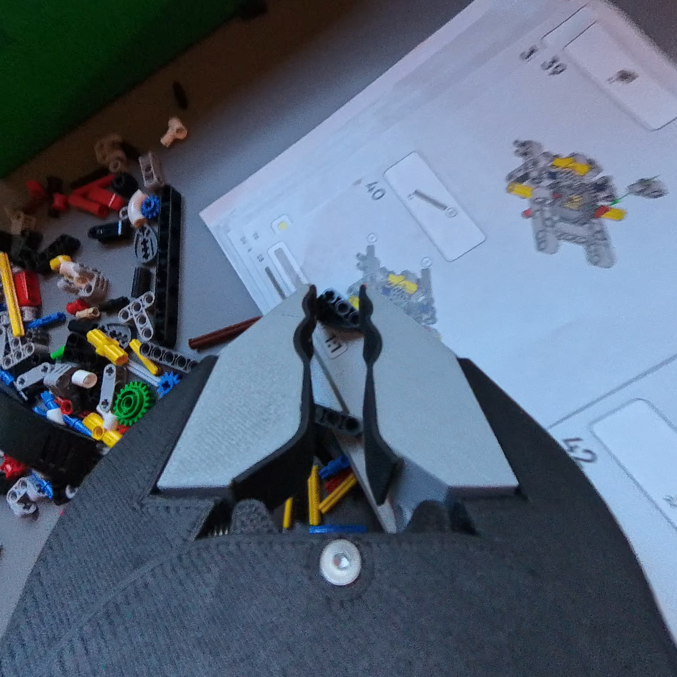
Which one is more distant from the lens: the open instruction booklet at (553, 311) or the bench at (216, 78)?
A) the open instruction booklet
B) the bench
B
Which one is more distant from the lens: the surface at (260, 198) or the surface at (617, 481)?
A) the surface at (260, 198)
B) the surface at (617, 481)
A
Which one is more distant from the lens: the surface at (640, 146) or the surface at (61, 52)?
A) the surface at (61, 52)
B) the surface at (640, 146)
A
The green box at (81, 19) is how far from the camera?
A) 279 millimeters
B) 167 millimeters
B
I want to know how far the bench at (216, 78) is from the green box at (81, 19).
A) 121 millimeters
B) 35 millimeters
C) 65 millimeters
D) 18 millimeters
C
Which is further into the scene, the surface at (14, 98) or the surface at (9, 13)?
A) the surface at (9, 13)
B) the surface at (14, 98)
B
Quick one: depth of the surface at (166, 295)?
A) 176 millimeters
B) 736 millimeters
C) 360 millimeters
A
